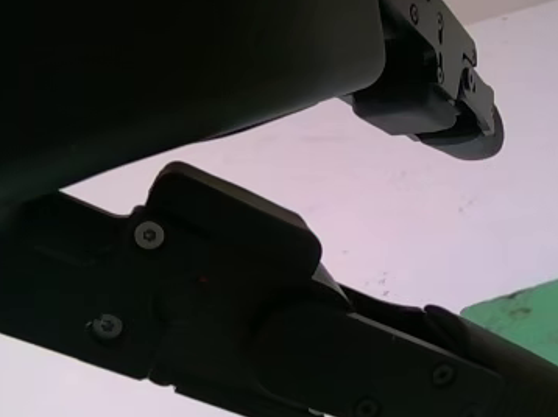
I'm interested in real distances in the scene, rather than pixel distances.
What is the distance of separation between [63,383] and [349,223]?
0.17 metres

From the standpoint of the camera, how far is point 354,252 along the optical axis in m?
0.32

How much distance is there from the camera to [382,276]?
0.29 metres

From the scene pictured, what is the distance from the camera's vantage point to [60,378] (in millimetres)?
332

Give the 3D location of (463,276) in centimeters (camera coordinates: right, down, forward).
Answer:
(8.3, 3.1, 26.9)

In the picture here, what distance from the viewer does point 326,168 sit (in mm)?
392

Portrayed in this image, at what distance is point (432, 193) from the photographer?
32.9 cm

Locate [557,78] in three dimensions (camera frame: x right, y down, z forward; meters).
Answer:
(0.177, -0.083, 0.376)

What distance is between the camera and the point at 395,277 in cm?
28.9

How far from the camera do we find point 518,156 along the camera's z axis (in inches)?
12.86

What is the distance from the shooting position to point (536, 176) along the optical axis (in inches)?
12.06

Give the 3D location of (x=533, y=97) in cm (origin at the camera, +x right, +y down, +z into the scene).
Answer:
(15.8, -6.9, 36.8)

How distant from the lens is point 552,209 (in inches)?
11.10
